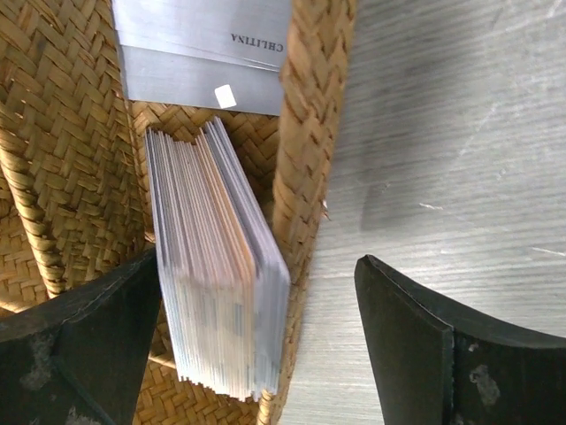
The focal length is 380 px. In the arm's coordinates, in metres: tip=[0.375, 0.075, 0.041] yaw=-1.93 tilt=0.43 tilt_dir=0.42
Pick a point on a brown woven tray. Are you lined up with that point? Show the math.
Brown woven tray: at (21, 212)
Spot straight below the gripper: (259, 257)
Error right in the image ≈ -0.071 m
Error up in the image ≈ 0.027 m
Image right, in the arm's axes = (cos(yaw), sin(yaw)) = (cos(-1.93), sin(-1.93)) = (-0.352, -0.936)
Image up, in the arm's axes = (-sin(yaw), cos(yaw)) = (0.936, -0.352)
Move = error right · image right + error up · image up = -0.071 · (-0.352, -0.936) + 0.027 · (0.936, -0.352) = (0.050, 0.057) m
Goal = tip + move = (0.375, 0.075) + (0.050, 0.057) = (0.425, 0.132) m
Distance to move = √(0.050² + 0.057²) = 0.076 m
Lined up (within 0.02 m)? 0.076 ≥ 0.02, so no
